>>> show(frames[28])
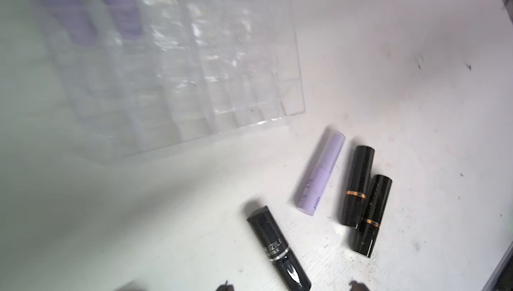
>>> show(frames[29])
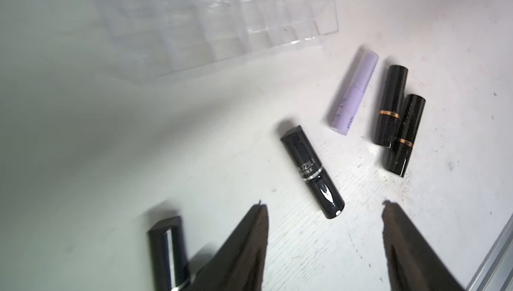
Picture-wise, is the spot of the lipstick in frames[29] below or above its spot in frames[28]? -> above
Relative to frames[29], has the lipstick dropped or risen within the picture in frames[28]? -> dropped
